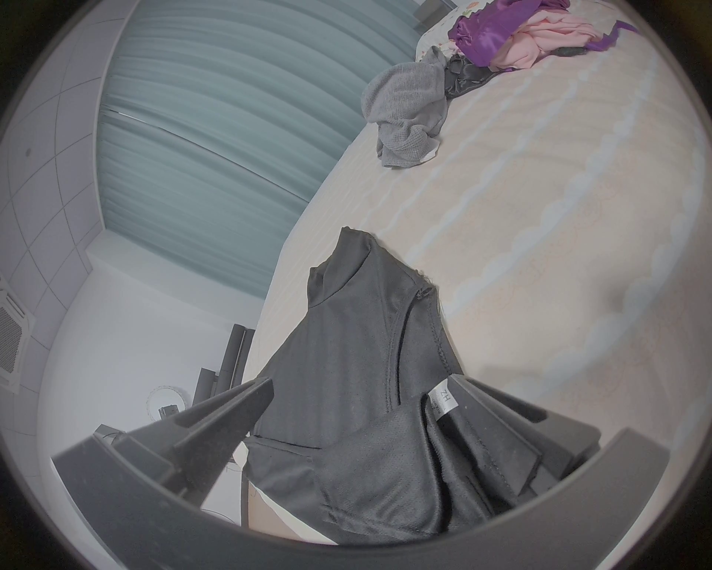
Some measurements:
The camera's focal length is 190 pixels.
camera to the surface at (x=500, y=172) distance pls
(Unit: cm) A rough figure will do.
Roughly 13 cm from the viewpoint.
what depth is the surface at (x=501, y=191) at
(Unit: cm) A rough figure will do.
Depth: 13 cm.
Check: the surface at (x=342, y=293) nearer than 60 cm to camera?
yep
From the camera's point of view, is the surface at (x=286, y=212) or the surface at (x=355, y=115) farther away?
The surface at (x=286, y=212) sits farther back.
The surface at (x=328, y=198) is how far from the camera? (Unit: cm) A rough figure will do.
Close to 72 cm.
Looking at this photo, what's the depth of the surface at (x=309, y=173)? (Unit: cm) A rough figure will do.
135 cm.
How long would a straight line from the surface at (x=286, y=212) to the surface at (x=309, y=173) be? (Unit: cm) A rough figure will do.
It's about 42 cm.
